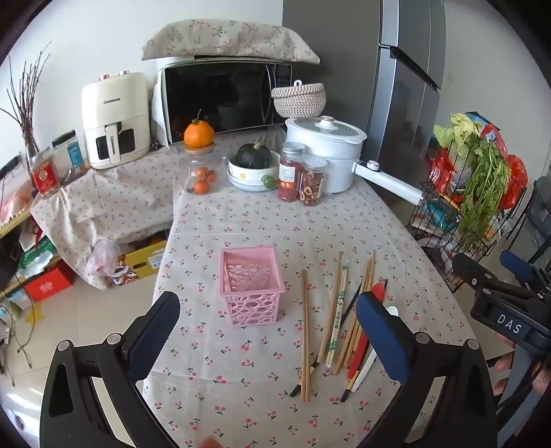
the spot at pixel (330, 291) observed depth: 0.356 m.
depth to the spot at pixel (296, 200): 0.561 m.
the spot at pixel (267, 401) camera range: 0.214 m.
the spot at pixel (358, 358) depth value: 0.252 m.
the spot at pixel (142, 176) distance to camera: 0.582 m.
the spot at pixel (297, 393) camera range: 0.224 m.
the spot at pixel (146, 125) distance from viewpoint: 0.540 m.
